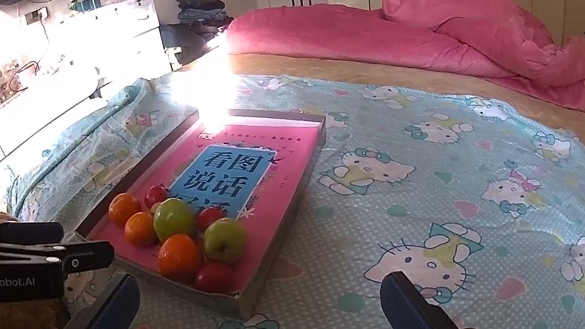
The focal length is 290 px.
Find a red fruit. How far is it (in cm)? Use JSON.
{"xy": [216, 277], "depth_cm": 23.4}
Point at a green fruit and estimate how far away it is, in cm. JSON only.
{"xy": [173, 217], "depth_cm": 27.0}
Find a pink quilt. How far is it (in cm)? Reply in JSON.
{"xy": [467, 27], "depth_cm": 57.8}
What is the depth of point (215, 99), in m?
0.586
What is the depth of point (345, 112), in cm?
49.0
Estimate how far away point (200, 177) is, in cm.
38.4
